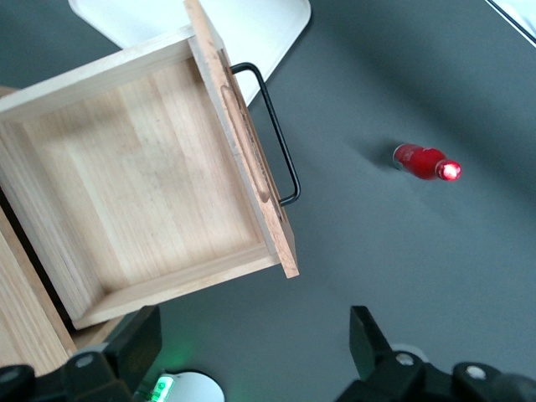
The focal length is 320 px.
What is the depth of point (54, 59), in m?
0.61
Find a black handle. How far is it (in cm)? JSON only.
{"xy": [240, 67], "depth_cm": 36.2}
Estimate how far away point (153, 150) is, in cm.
44.6
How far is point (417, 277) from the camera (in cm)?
68.4
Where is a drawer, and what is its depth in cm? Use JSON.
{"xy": [136, 182], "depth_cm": 45.4}
